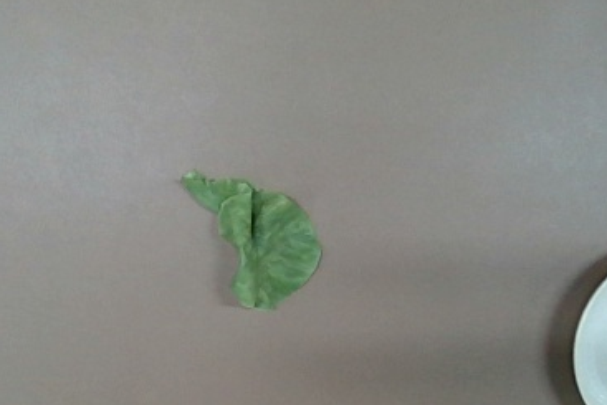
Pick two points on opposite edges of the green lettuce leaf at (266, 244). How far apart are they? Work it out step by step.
Physical size ≈ 11.5 cm
Edges: (236, 179), (289, 294)
Apparent size = sqrt((289 - 236)^2 + (294 - 179)^2) = 127 px
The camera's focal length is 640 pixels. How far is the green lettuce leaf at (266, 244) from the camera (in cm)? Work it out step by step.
Distance from the camera = focal length * physical size / apparent size = 640 * 11.5 / 127 = 58.0 cm
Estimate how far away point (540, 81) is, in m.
0.567
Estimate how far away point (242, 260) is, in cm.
58.5
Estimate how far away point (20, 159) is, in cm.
58.7
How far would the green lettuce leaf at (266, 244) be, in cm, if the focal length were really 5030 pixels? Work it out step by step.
Distance from the camera = focal length * physical size / apparent size = 5030 * 11.5 / 127 = 455.5 cm
